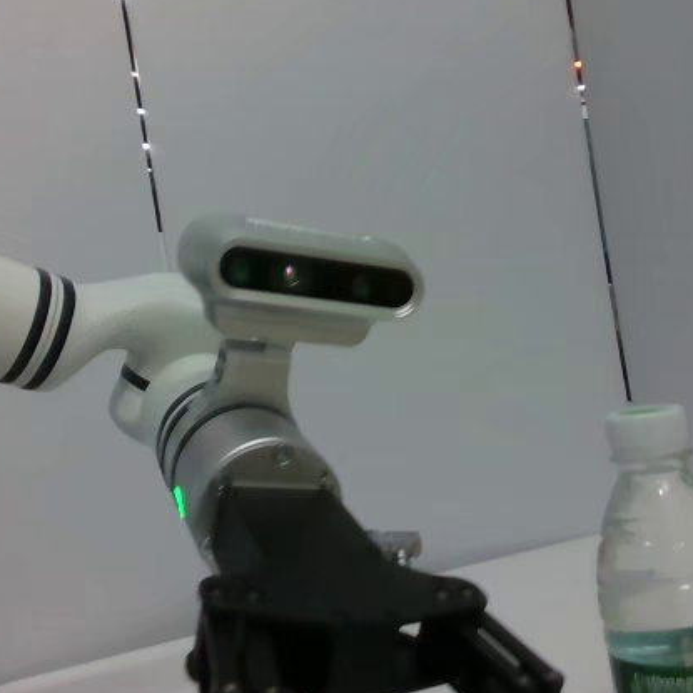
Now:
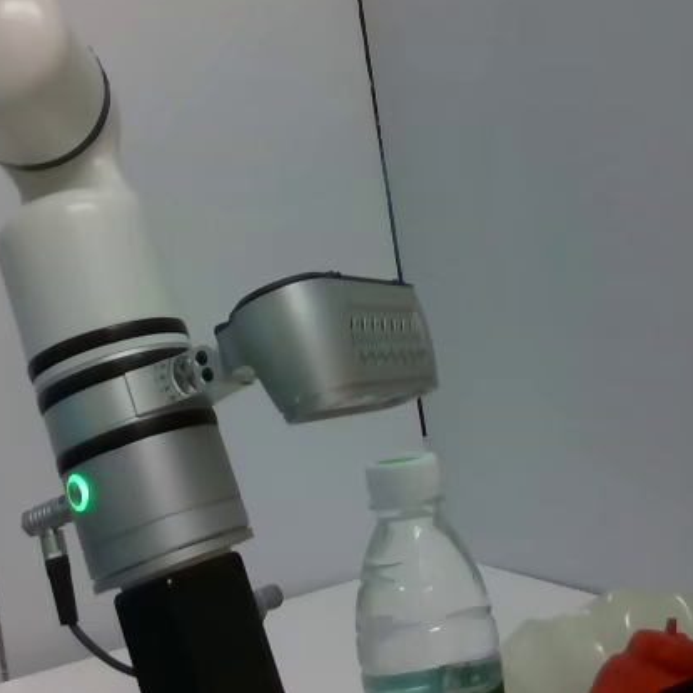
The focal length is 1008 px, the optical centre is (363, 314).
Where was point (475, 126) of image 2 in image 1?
[690, 69]
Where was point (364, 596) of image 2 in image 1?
[606, 551]
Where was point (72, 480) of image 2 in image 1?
moved
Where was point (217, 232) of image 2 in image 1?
[418, 192]
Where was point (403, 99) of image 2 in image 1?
[609, 46]
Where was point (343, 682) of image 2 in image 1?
[561, 641]
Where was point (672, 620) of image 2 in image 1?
out of view
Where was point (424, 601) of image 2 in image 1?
[674, 558]
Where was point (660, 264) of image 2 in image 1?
out of view
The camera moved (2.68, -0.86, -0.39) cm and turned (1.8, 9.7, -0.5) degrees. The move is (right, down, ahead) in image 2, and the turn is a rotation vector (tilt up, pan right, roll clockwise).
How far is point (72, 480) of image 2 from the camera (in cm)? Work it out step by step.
Same point in image 1: it moved, so can't triangulate
Estimated depth ≈ 33.6 cm
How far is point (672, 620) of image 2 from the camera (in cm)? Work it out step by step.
Same point in image 1: out of view, so can't triangulate
Estimated depth ≈ 51.0 cm
